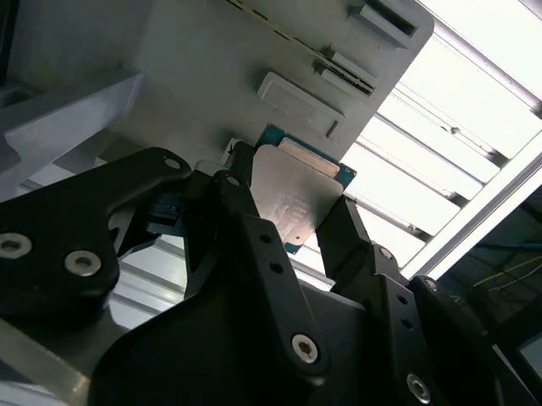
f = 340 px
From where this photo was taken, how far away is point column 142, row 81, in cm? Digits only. 21.1
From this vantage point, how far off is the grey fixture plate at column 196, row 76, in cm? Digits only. 20.9
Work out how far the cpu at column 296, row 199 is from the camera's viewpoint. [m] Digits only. 0.144
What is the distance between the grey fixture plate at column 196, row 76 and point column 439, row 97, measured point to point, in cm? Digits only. 16.0
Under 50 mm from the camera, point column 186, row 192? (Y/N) N
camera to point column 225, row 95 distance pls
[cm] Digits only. 21.5
